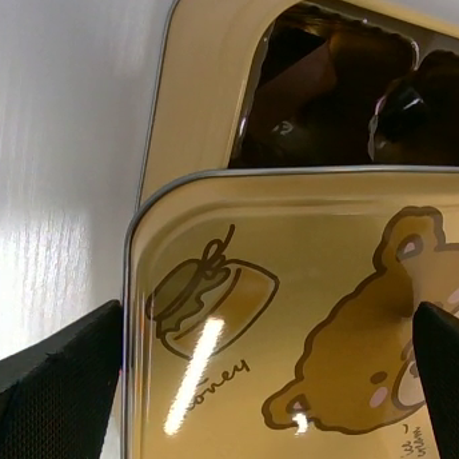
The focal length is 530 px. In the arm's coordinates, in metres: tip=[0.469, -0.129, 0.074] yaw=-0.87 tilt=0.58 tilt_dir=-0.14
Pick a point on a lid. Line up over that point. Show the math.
Lid: pixel (280, 435)
Going straight down, the gripper lands at: (268, 315)
Error right in the image ~ 0.001 m
Error up in the image ~ -0.043 m
Image right, in the arm's axes = (cos(yaw), sin(yaw)) = (cos(-0.87), sin(-0.87)) = (0.645, -0.764)
Image up, in the arm's axes = (-sin(yaw), cos(yaw)) = (0.764, 0.645)
Move = error right * image right + error up * image up = 0.001 * (0.645, -0.764) + (-0.043) * (0.764, 0.645) = (-0.032, -0.028) m
Target = tip + move = (0.469, -0.129) + (-0.032, -0.028) = (0.437, -0.157) m
Distance to move = sqrt((-0.032)**2 + (-0.028)**2) = 0.043 m
Lined up before moving (within 0.02 m)? 0.043 >= 0.02, so no
